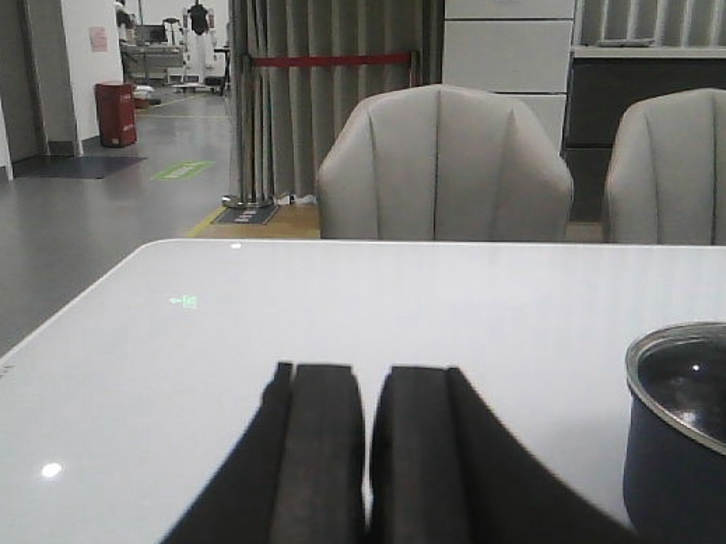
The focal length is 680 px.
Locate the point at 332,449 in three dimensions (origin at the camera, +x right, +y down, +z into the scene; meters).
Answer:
(-0.004, 0.023, 0.090)

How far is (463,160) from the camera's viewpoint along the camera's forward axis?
1.322 meters

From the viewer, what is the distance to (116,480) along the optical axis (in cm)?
43.5

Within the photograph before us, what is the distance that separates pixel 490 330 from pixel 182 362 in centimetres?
28.0

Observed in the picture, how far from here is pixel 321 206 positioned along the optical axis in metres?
1.259

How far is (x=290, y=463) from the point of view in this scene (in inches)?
3.42

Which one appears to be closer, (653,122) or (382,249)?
(382,249)

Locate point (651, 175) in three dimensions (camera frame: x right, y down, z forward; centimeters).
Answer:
(52.7, -17.7, 124.8)

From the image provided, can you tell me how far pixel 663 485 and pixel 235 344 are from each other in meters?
0.381

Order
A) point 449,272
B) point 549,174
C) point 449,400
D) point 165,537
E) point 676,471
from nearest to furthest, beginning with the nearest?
point 165,537 < point 449,400 < point 676,471 < point 449,272 < point 549,174

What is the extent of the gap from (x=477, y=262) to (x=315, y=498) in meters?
0.772

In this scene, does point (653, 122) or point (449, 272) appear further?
point (653, 122)

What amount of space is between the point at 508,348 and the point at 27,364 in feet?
1.344

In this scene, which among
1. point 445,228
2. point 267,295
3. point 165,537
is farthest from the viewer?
point 445,228

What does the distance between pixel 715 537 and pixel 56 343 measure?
0.532m

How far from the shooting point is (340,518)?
0.258ft

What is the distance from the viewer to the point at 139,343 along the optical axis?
622 millimetres

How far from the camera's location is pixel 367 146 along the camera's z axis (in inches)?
50.92

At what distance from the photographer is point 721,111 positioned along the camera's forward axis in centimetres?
129.7

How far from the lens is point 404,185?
52.28 inches

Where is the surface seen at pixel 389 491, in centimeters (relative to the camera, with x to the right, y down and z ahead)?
(0.3, 2.6, 8.4)

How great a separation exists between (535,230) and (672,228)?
0.867ft

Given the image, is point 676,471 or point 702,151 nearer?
point 676,471
